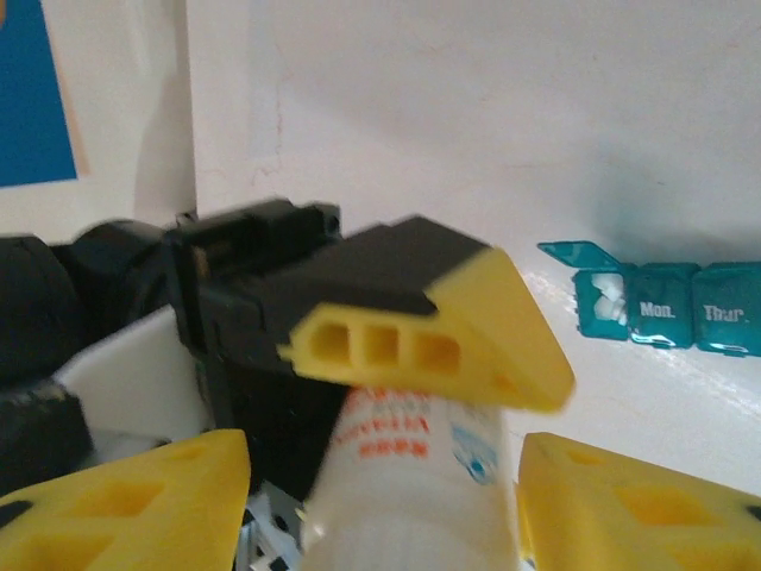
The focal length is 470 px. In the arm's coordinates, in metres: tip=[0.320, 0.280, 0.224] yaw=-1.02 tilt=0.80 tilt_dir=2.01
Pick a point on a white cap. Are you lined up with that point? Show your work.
White cap: at (384, 541)
Spot straight below the gripper: (384, 452)
Gap right in the picture ≈ 0.014 m
Gap up in the picture ≈ 0.000 m
Picture right, in the arm's axes = (cos(yaw), sin(yaw)) = (cos(-1.02), sin(-1.02)) = (0.523, -0.852)
Picture up, in the arm's axes = (-sin(yaw), cos(yaw)) = (0.852, 0.523)
Move = gap right * picture right + gap up * picture up = 0.014 * (0.523, -0.852) + 0.000 * (0.852, 0.523) = (0.007, -0.012) m
New position = tip + move = (0.320, 0.280) + (0.007, -0.012) = (0.327, 0.268) m
Length of the move = sqrt(0.007^2 + (-0.012)^2) = 0.014 m
Lined up (within 0.02 m)? 0.014 < 0.02, so yes
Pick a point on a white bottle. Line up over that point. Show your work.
White bottle: at (408, 499)
Spot straight below the gripper: (384, 452)
Gap right in the picture ≈ 0.012 m
Gap up in the picture ≈ 0.002 m
Picture right, in the arm's axes = (cos(yaw), sin(yaw)) = (cos(-1.02), sin(-1.02)) = (0.523, -0.852)
Picture up, in the arm's axes = (-sin(yaw), cos(yaw)) = (0.852, 0.523)
Move = gap right * picture right + gap up * picture up = 0.012 * (0.523, -0.852) + 0.002 * (0.852, 0.523) = (0.008, -0.009) m
New position = tip + move = (0.320, 0.280) + (0.008, -0.009) = (0.328, 0.271) m
Length of the move = sqrt(0.008^2 + (-0.009)^2) = 0.012 m
Lined up to begin with (within 0.02 m)? 0.012 < 0.02, so yes
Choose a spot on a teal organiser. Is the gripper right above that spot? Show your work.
Teal organiser: at (661, 306)
Spot straight below the gripper: (384, 452)
Gap right in the picture ≈ 0.000 m
Gap up in the picture ≈ -0.027 m (as if seen from straight overhead; perspective puts the point's pixel above the landing spot)
Picture right, in the arm's axes = (cos(yaw), sin(yaw)) = (cos(-1.02), sin(-1.02)) = (0.523, -0.852)
Picture up, in the arm's axes = (-sin(yaw), cos(yaw)) = (0.852, 0.523)
Move = gap right * picture right + gap up * picture up = 0.000 * (0.523, -0.852) + (-0.027) * (0.852, 0.523) = (-0.023, -0.014) m
New position = tip + move = (0.320, 0.280) + (-0.023, -0.014) = (0.297, 0.266) m
Length of the move = sqrt((-0.023)^2 + (-0.014)^2) = 0.027 m
Lined up (within 0.02 m)? 0.027 >= 0.02, so no
